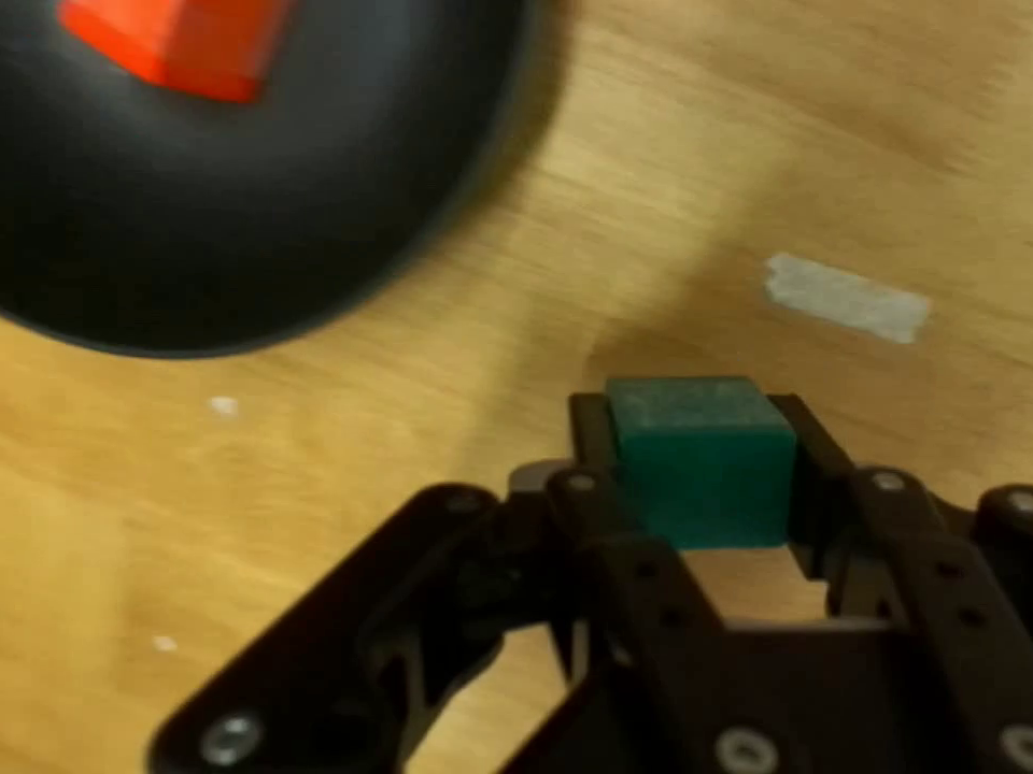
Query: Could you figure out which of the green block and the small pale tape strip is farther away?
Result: small pale tape strip
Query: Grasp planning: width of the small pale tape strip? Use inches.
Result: 0.5
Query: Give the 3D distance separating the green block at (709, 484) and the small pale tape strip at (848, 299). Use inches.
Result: 3.3
